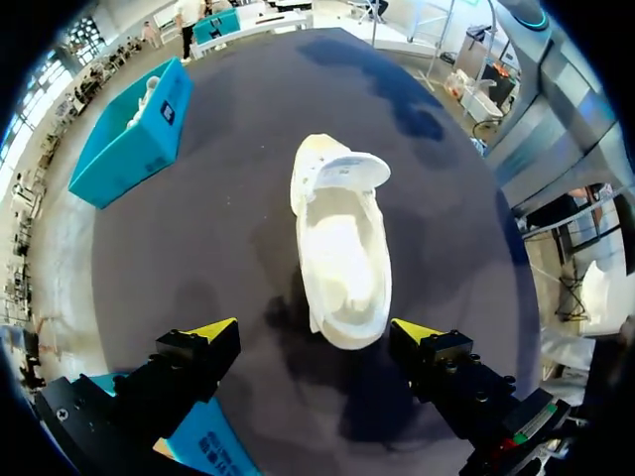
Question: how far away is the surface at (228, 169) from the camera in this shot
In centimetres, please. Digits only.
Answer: 33

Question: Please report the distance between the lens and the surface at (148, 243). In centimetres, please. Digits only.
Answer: 30

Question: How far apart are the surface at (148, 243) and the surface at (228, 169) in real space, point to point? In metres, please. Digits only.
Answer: 0.21

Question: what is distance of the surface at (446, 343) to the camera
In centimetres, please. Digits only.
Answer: 6

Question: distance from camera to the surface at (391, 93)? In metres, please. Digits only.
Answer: 0.38

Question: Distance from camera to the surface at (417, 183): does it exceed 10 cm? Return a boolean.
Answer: True

